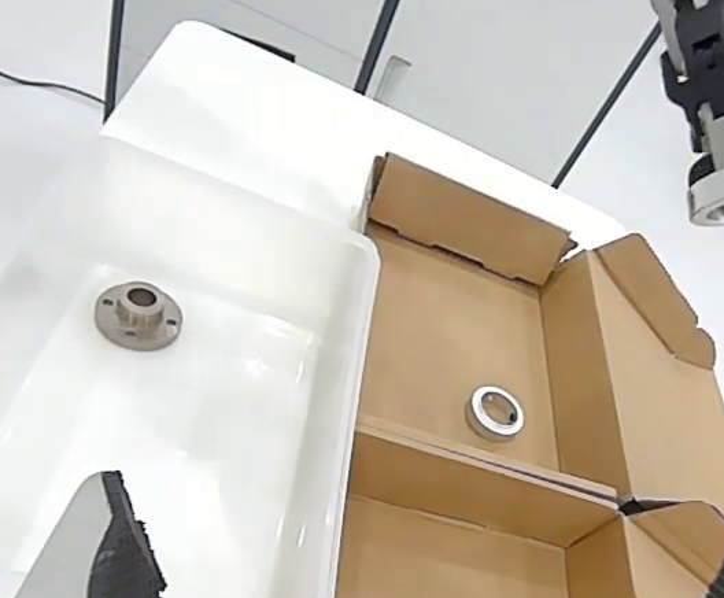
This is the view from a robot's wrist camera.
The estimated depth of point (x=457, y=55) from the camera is 109 centimeters.
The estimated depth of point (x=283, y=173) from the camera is 70 centimeters.
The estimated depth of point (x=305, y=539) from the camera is 35 centimeters.
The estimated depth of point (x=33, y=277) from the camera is 43 centimeters.
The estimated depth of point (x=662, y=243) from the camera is 264 centimeters.
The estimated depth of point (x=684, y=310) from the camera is 73 centimeters.
